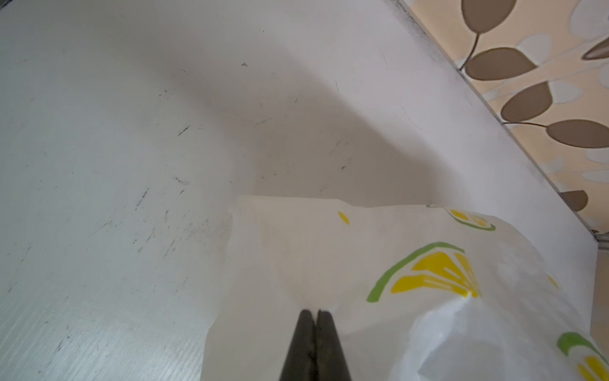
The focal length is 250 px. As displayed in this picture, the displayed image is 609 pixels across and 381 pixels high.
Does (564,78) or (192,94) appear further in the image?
(564,78)

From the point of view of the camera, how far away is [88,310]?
208 mm

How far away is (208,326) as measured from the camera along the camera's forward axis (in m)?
0.24

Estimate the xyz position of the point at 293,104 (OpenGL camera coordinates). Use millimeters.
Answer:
(-12, 95, -290)

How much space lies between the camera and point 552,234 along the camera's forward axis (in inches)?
20.98

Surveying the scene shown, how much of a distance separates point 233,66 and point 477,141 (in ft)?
1.41

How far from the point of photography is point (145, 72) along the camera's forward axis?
23.3 centimetres

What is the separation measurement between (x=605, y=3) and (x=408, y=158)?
11.69 inches

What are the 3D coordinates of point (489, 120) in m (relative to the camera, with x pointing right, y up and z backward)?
(0.357, 0.127, -0.455)

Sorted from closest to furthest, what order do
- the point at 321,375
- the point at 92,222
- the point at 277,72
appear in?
the point at 321,375 < the point at 92,222 < the point at 277,72

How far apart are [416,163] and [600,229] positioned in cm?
70.5

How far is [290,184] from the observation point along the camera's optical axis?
0.930 feet

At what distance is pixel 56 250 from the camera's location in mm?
202

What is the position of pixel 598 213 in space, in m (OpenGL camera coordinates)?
(0.749, -0.056, -0.589)

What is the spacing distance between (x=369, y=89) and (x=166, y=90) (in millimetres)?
247

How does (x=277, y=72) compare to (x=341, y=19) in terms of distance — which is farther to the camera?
(x=341, y=19)

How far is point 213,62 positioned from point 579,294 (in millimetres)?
904

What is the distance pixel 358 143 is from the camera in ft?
1.07

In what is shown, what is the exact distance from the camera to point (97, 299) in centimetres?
21.0

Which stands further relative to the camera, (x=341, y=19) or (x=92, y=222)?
(x=341, y=19)

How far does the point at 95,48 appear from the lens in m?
0.22

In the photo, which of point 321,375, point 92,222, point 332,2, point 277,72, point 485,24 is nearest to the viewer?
point 321,375
